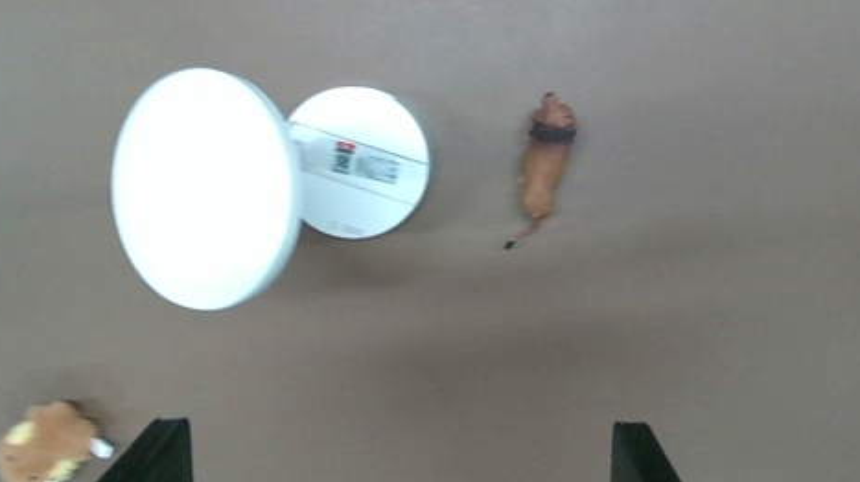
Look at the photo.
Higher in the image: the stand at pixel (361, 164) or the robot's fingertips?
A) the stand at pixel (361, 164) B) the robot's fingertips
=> A)
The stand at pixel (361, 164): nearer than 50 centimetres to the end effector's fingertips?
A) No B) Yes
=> B)
